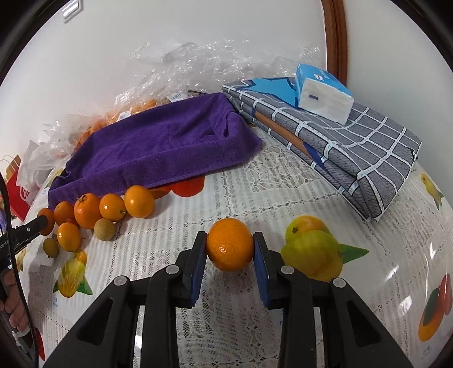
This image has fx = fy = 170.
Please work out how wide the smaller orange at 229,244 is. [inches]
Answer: Just about 1.2 in.
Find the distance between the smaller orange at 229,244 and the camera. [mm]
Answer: It's 102 mm away.
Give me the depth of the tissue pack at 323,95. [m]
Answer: The camera is 0.206 m from the tissue pack at 323,95.
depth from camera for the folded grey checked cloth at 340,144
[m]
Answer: It's about 0.151 m away.
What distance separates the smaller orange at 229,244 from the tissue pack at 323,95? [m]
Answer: About 0.250 m.
